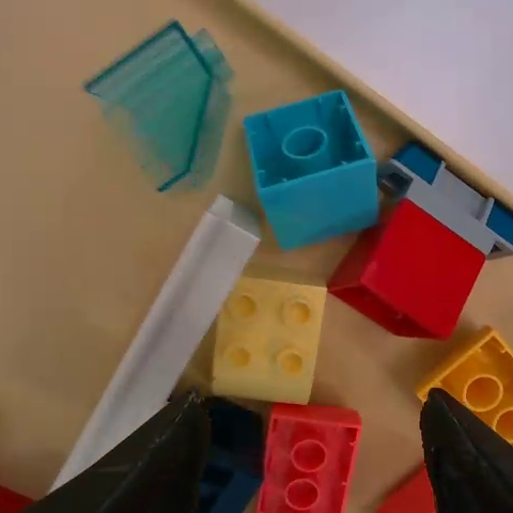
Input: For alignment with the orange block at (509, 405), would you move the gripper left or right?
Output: right
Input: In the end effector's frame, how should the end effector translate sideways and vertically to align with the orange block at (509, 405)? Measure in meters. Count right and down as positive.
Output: [0.065, 0.031]
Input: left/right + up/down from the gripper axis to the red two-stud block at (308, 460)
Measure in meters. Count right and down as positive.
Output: [-0.002, 0.056]
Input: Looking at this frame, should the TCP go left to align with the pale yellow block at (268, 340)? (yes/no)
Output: Yes.
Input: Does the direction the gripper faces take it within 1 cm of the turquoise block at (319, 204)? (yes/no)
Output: No.
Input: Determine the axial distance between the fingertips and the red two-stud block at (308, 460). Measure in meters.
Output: 0.031
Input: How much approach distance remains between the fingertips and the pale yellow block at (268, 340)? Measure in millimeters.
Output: 36
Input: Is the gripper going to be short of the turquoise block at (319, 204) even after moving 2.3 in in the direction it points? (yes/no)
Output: No.
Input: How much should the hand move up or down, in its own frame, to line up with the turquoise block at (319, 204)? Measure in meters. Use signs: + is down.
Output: -0.035
